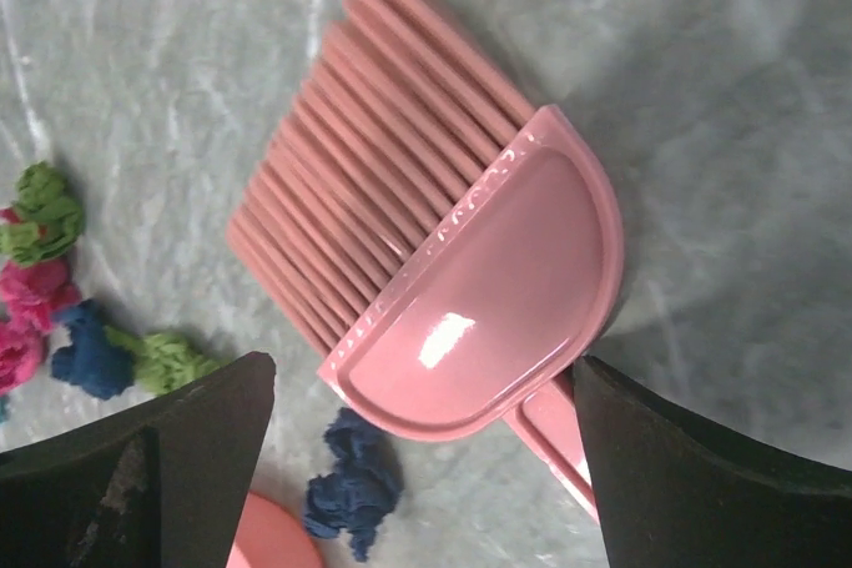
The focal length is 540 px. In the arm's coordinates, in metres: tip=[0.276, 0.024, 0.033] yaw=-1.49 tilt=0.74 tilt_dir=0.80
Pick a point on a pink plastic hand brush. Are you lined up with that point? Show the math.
Pink plastic hand brush: pixel (488, 293)
Going straight down, the gripper lands at: (448, 346)
Offset right in the picture ≈ 0.012 m
Offset up in the picture ≈ 0.018 m
Picture right, in the arm's axes = (cos(yaw), sin(yaw)) = (cos(-1.49), sin(-1.49)) = (0.081, -0.997)
Picture up, in the arm's axes = (-sin(yaw), cos(yaw)) = (0.997, 0.081)
Move = offset right · picture right + offset up · picture up = 0.012 · (0.081, -0.997) + 0.018 · (0.997, 0.081) = (0.019, -0.011) m
New position = tip + move = (0.276, 0.024) + (0.019, -0.011) = (0.295, 0.013) m
Length of the move = √(0.019² + (-0.011)²) = 0.022 m
Lined up (within 0.02 m)? 0.022 ≥ 0.02, so no
